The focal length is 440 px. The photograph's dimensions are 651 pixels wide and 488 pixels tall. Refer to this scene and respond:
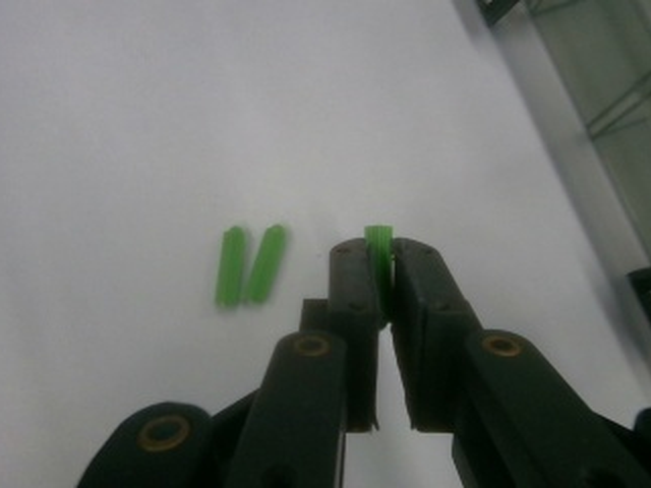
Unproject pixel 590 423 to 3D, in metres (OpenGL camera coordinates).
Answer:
(0.031, -0.021, -0.051)

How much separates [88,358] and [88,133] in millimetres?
77

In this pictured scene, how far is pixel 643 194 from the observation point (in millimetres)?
127

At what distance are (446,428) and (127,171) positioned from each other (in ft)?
0.426

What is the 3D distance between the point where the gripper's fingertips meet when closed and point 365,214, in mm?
37

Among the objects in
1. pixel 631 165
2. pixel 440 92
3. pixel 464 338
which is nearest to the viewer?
pixel 464 338

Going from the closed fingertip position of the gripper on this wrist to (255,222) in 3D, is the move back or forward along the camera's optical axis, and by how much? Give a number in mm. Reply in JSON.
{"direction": "forward", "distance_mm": 35}

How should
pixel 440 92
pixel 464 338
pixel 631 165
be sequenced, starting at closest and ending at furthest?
1. pixel 464 338
2. pixel 631 165
3. pixel 440 92

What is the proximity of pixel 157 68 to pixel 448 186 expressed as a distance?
0.110m

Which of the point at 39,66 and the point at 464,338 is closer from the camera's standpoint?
the point at 464,338

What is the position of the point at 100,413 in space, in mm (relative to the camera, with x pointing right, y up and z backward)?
(-70, -53, -140)

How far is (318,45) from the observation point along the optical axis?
15.5cm

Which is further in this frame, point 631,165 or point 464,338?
point 631,165

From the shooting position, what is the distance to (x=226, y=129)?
15.2 centimetres

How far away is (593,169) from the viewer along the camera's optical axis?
14.3 centimetres

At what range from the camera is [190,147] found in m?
0.152

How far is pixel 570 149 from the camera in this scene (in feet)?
0.473

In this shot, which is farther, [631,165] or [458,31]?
[458,31]

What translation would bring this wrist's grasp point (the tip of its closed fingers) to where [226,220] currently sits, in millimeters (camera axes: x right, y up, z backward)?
(-45, 14, -35)

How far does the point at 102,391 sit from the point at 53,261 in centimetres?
4.6

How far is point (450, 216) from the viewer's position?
143 millimetres

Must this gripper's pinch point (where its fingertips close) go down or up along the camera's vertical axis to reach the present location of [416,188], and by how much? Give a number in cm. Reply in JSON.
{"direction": "up", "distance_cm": 2.5}

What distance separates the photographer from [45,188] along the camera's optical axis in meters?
0.153

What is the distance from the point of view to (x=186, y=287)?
5.70 inches

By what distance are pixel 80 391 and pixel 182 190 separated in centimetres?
7.2

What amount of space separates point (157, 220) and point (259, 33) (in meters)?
0.075

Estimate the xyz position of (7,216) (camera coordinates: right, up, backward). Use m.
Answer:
(-0.108, 0.009, -0.152)
